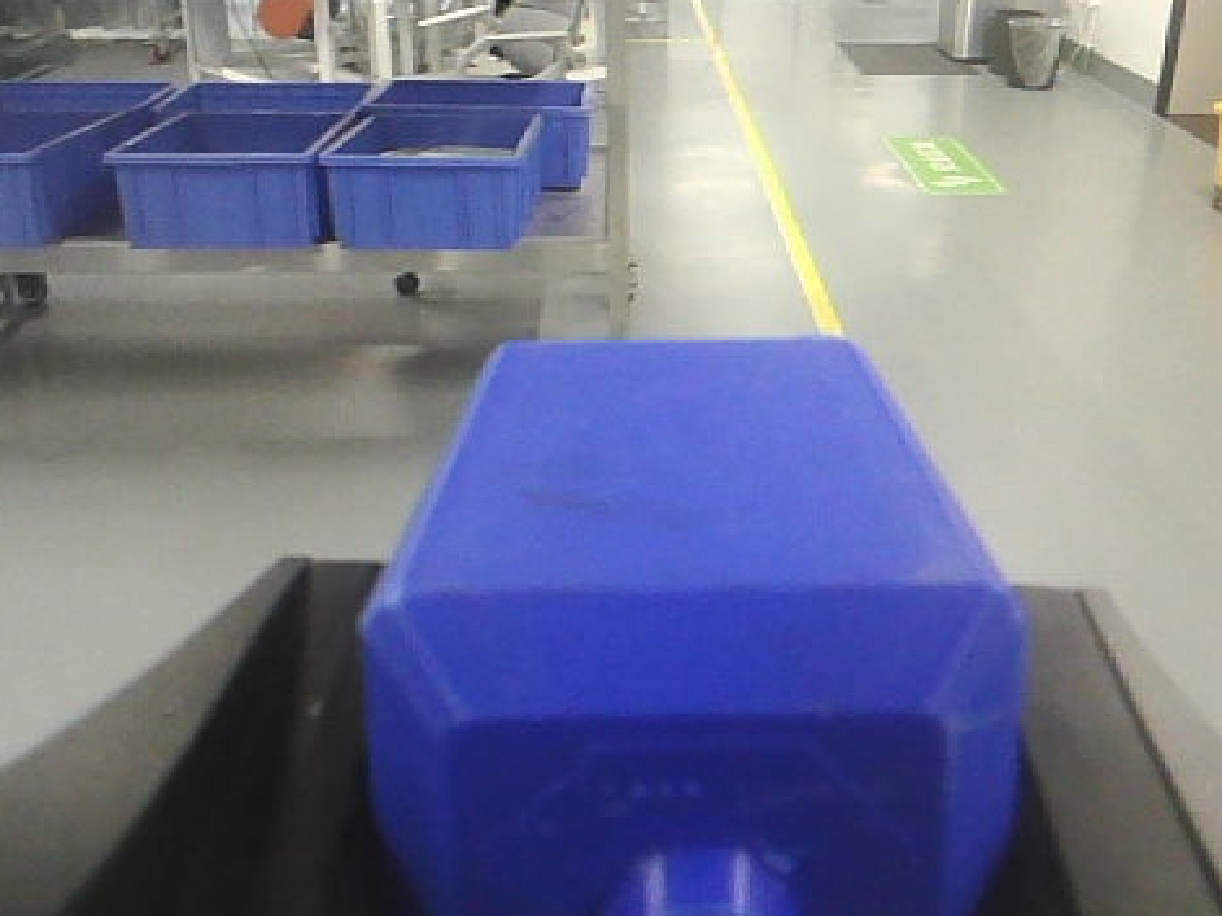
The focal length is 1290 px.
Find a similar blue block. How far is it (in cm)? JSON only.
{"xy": [696, 639], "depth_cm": 8.2}
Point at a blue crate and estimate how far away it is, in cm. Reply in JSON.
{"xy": [455, 198], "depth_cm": 222.5}
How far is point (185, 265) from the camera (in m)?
2.268
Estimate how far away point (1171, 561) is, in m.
2.039
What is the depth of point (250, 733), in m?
0.090
